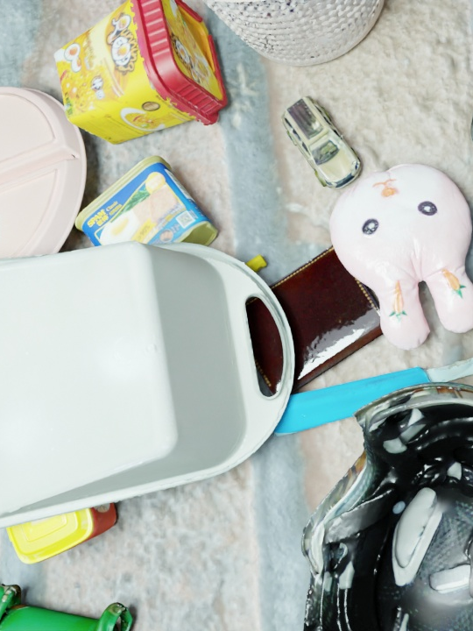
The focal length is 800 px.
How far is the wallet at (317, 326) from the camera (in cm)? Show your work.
Opposite edges: (258, 368), (372, 292)
Physical size ~ 12.1 cm
Apparent size = sqrt((372 - 258)**2 + (368 - 292)**2) = 137 px
Distance = focal length * physical size / apparent size = 800 * 12.1 / 137 = 70.7 cm
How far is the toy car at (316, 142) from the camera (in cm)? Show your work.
Opposite edges: (293, 103), (349, 183)
Physical size ~ 8.8 cm
Apparent size = sqrt((349 - 293)**2 + (183 - 103)**2) = 98 px
Distance = focal length * physical size / apparent size = 800 * 8.8 / 98 = 71.8 cm
